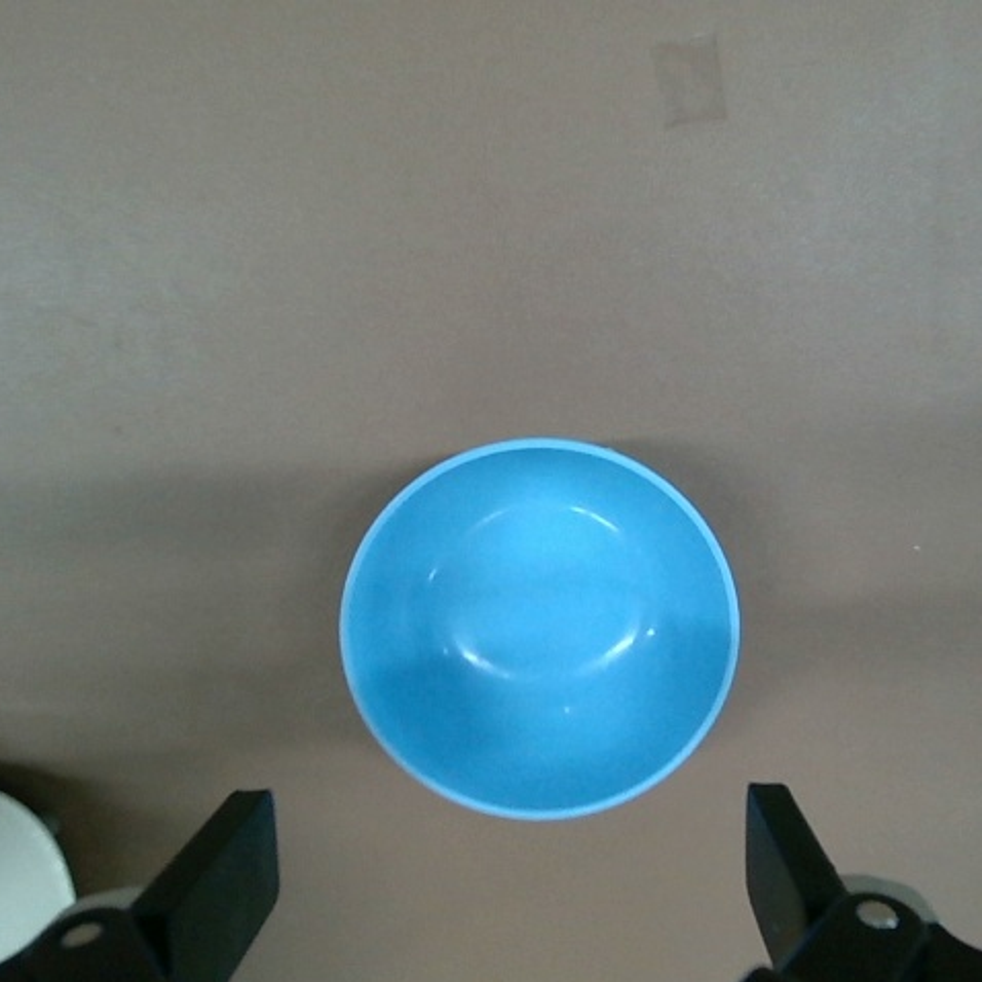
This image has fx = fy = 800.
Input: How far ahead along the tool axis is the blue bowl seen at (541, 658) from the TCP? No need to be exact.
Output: 15 cm.
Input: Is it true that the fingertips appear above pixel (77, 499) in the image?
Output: No.
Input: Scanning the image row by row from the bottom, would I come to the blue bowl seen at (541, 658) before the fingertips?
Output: No.
